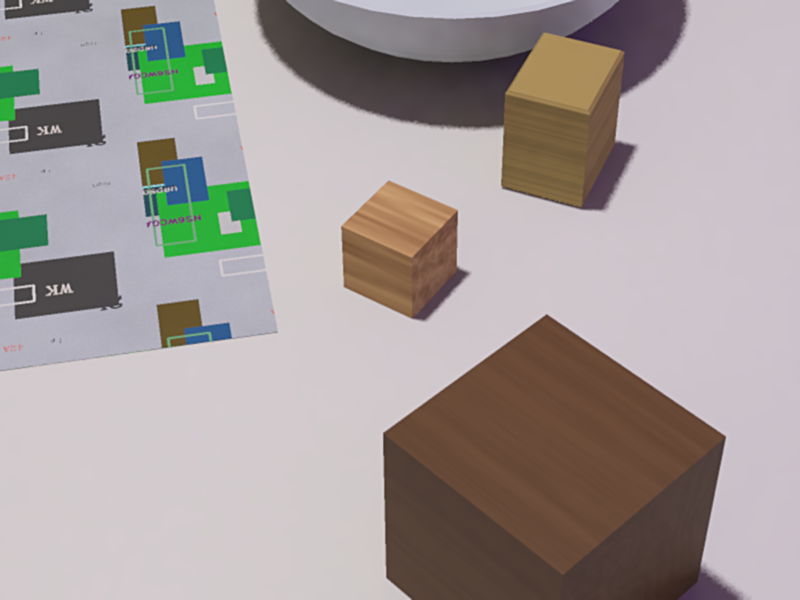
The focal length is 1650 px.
Range to the block @ (561, 119)? Use a full sentence.
Relative to the camera, the block @ (561, 119) sits at a depth of 51.5 cm.

What is the true 3D distance from pixel (394, 321) to pixel (233, 305)? Use a full sentence.
A straight line from pixel (394, 321) to pixel (233, 305) would be 5.0 cm long.

Estimate how far from the lens pixel (372, 483) is. Use a full sentence.
The range from the camera to pixel (372, 483) is 45.6 cm.

What's the spatial distance between the block @ (561, 119) and pixel (47, 264)? Use a full sentence.
The Euclidean distance from the block @ (561, 119) to pixel (47, 264) measures 16.7 cm.

Find the depth of pixel (253, 231). Use a full sentence.
The camera is separated from pixel (253, 231) by 53.0 cm.

